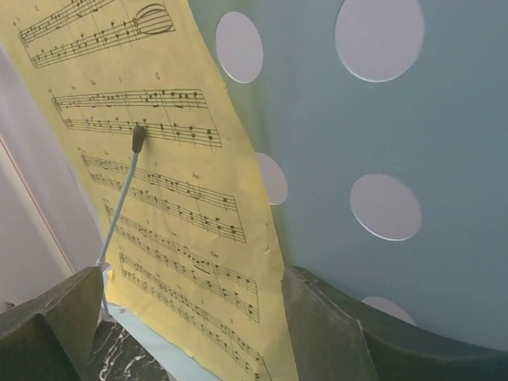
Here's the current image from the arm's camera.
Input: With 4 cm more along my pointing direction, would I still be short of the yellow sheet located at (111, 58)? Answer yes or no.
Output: yes
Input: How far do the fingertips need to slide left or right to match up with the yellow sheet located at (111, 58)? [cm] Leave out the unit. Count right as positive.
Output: -3.4
